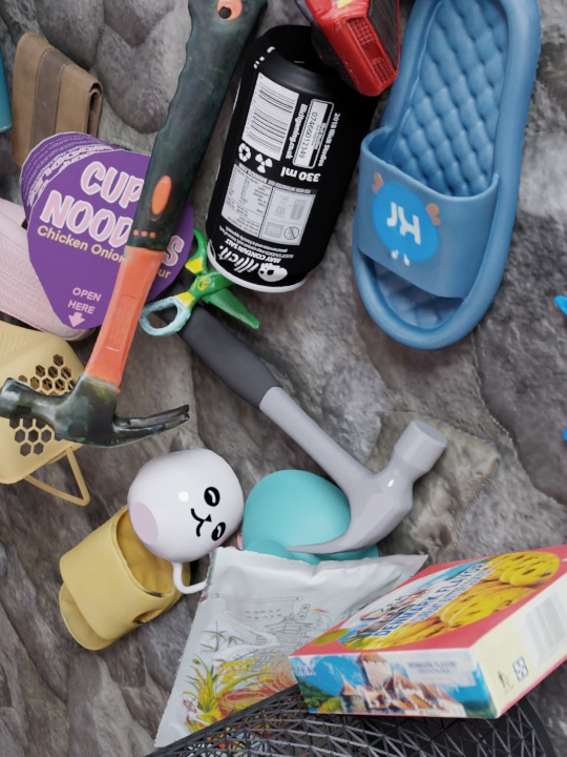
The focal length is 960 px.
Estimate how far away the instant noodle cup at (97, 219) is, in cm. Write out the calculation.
Opposite edges: (85, 133), (85, 330)
True span ≈ 14.9 cm
Apparent span = 330 − 133 = 197 px
Distance = focal length × true span ÷ apparent span = 960 × 14.9 ÷ 197 = 72.6 cm
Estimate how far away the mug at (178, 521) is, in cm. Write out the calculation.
Opposite edges: (186, 449), (185, 593)
True span ≈ 11.9 cm
Apparent span = √((186 − 185)² + (593 − 449)²) = 144 px
Distance = focal length × true span ÷ apparent span = 960 × 11.9 ÷ 144 = 79.3 cm
